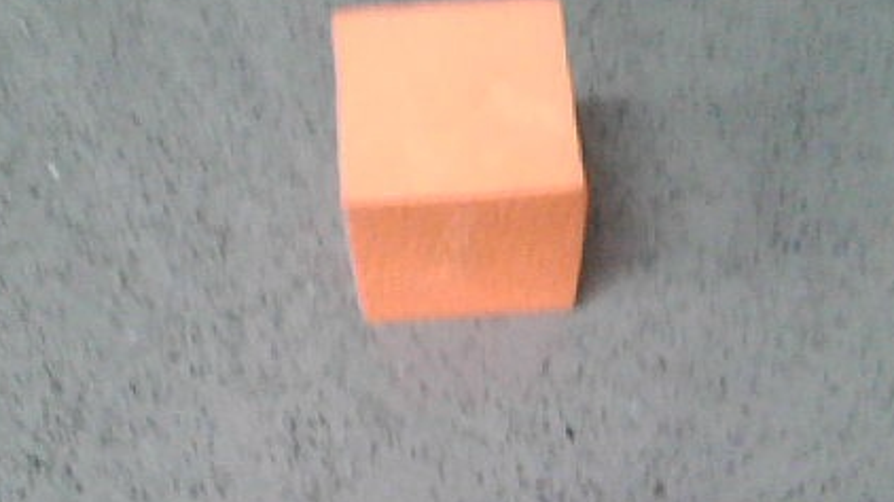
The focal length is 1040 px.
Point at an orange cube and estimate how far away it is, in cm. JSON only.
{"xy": [462, 185], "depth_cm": 24.1}
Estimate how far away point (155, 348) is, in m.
0.291
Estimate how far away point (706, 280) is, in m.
0.297
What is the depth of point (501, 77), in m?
0.256
